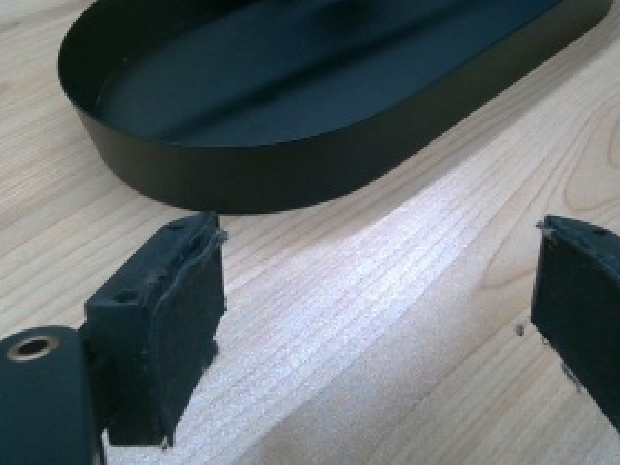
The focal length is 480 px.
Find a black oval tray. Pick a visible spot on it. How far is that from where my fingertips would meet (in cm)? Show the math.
Where the fingertips would meet: at (374, 250), depth ~ 11.4 cm
Black oval tray: at (230, 179), depth ~ 15.3 cm
Forward = object depth - fingertip depth = 15.3 - 11.4 = 3.9 cm
Right of the fingertips ~ -4.2 cm
Down from the fingertips ~ -2.0 cm
Distance = sqrt(forward**2 + right**2 + down**2) = sqrt(3.9**2 + (-4.2)**2 + (-2.0)**2) = 6.1 cm
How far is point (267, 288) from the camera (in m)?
0.147
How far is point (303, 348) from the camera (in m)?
0.134
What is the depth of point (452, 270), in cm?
14.8
